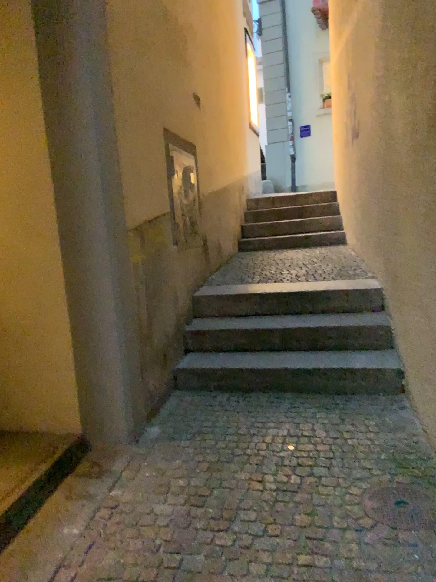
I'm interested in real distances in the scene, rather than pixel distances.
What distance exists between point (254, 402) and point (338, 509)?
3.61ft

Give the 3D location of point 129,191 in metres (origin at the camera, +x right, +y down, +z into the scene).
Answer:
(-0.45, -0.48, 2.46)

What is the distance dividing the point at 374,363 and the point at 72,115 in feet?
7.10

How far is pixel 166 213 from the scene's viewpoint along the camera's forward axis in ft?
10.0

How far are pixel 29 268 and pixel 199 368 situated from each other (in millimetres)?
1307

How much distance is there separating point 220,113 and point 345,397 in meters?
3.24

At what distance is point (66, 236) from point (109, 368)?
0.67 meters

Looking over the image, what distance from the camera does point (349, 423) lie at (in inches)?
99.6

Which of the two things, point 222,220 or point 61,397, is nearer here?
point 61,397

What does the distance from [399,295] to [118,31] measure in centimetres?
212

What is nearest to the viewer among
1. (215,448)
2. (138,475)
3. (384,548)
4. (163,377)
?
(384,548)

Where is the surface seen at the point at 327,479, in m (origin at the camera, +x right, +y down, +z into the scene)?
(0.46, 0.82, 2.02)

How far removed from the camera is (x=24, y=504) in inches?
73.4

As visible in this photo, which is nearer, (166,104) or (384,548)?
(384,548)

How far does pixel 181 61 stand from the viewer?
3518mm

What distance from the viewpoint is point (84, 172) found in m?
2.25

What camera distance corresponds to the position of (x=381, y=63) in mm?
3010

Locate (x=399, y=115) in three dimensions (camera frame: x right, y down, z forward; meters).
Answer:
(0.92, -0.85, 2.43)

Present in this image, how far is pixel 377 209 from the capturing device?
11.7 ft

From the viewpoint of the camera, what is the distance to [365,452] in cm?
222

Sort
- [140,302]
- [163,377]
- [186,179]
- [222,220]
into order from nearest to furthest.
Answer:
[140,302] < [163,377] < [186,179] < [222,220]

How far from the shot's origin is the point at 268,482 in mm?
2035

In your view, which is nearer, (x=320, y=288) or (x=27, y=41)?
(x=27, y=41)
